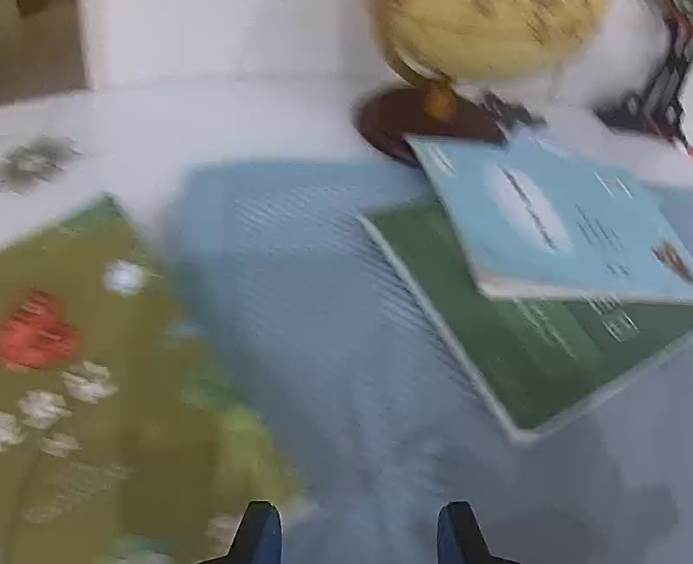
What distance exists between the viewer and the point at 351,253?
12.59 inches

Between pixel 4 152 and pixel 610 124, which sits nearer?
pixel 4 152

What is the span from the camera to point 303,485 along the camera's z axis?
215 millimetres

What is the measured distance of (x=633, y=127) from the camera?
57.4 centimetres

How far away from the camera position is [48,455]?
0.19 meters

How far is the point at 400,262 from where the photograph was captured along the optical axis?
0.30 metres

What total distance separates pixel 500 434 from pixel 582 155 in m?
0.36

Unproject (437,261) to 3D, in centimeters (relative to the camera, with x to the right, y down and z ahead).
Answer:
(5.3, -1.3, 30.9)

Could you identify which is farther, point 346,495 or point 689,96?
point 689,96

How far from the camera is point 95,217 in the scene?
0.29 m

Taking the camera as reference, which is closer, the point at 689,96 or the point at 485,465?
the point at 485,465

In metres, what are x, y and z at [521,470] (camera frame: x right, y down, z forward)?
(0.085, 0.089, 0.235)

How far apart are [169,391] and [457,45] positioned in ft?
0.89

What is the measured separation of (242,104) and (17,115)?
0.22 metres

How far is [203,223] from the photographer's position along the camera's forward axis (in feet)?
1.06

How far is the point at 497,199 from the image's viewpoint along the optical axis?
1.171 feet

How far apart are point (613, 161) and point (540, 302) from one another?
0.30 meters

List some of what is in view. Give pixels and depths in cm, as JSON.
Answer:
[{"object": "olive-green book", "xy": [50, 427], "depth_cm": 19.9}]
